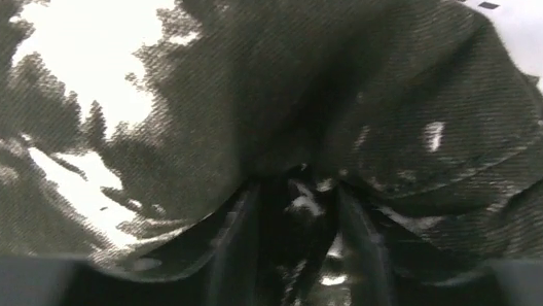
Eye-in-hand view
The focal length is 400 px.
Operator: How far do the arm's fingertips sit from the dark blackish trousers at (336, 75)?
Robot: 0.062 metres.
